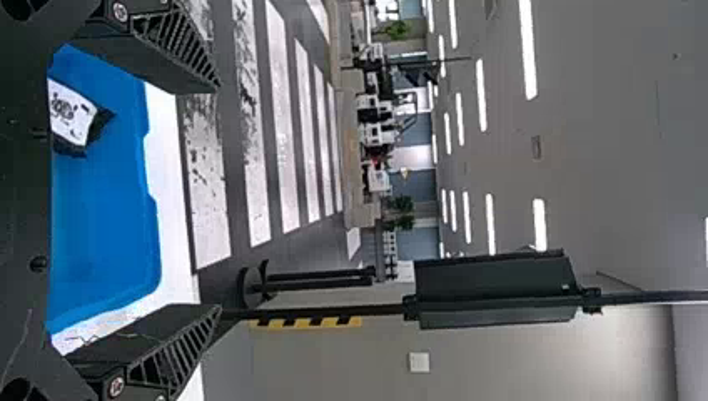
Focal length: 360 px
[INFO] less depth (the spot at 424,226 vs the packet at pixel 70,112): packet at pixel 70,112
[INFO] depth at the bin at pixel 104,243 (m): 0.4
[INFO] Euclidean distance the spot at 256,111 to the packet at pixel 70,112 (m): 2.7
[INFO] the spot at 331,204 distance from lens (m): 5.8
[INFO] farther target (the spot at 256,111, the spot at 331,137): spot at 331,137
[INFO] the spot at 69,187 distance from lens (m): 0.4
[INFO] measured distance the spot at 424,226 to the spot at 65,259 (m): 13.2
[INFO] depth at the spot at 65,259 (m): 0.4
